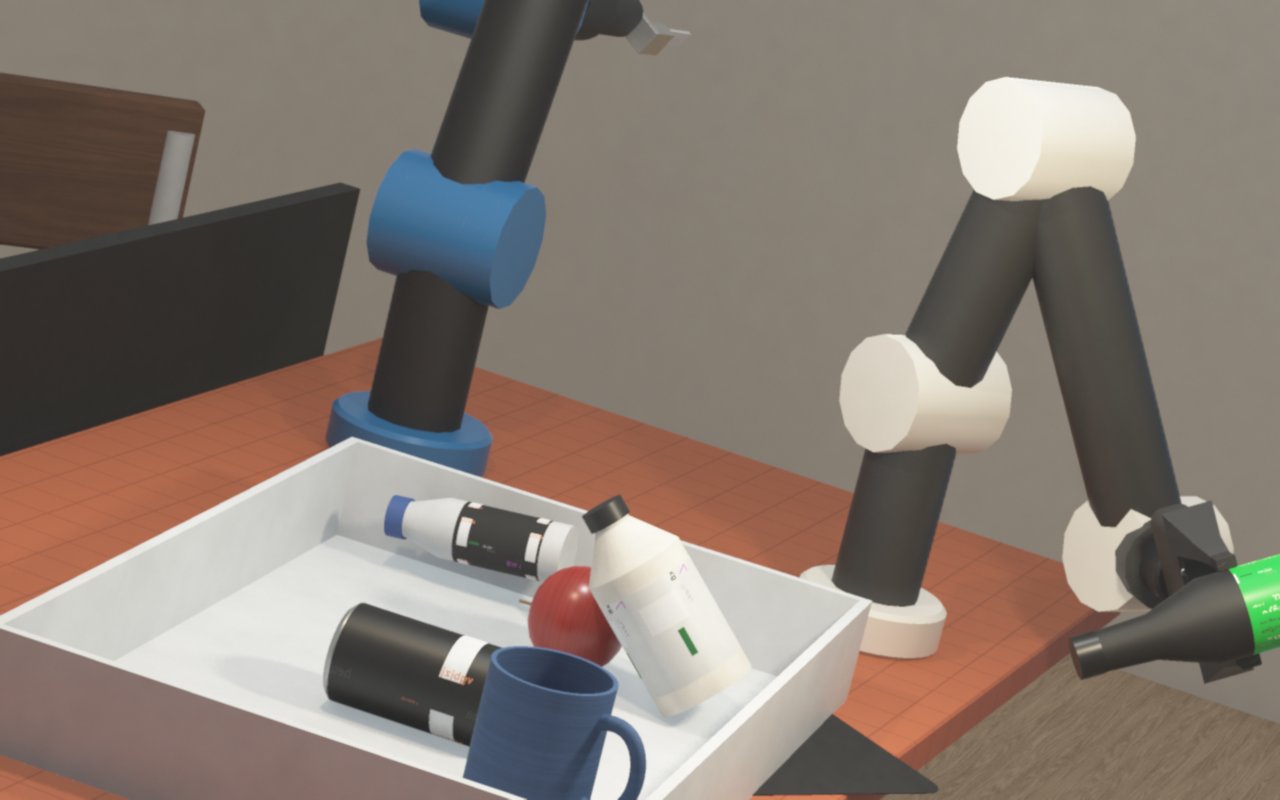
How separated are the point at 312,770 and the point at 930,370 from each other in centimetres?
75.8

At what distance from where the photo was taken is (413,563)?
2878 mm

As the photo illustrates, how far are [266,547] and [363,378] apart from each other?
2.002 feet

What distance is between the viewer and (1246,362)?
5.695 metres

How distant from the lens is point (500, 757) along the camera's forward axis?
2388 mm

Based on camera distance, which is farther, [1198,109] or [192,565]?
[1198,109]

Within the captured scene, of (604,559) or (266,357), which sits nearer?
(604,559)

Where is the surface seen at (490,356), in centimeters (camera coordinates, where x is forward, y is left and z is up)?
(611.4, 22.9, 6.7)

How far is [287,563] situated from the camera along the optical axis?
2.809m

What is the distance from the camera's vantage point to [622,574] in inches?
103.78

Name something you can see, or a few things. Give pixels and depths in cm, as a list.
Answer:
- can (407, 671): 250.8 cm

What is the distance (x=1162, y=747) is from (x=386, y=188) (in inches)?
105.97

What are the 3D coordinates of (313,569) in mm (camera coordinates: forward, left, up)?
(2809, 230, -119)

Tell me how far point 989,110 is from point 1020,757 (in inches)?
102.70

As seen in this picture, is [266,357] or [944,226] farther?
[944,226]

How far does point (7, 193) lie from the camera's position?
3.868m

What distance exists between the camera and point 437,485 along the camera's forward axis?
2.871 m

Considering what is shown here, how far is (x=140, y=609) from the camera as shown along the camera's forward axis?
254.9 centimetres
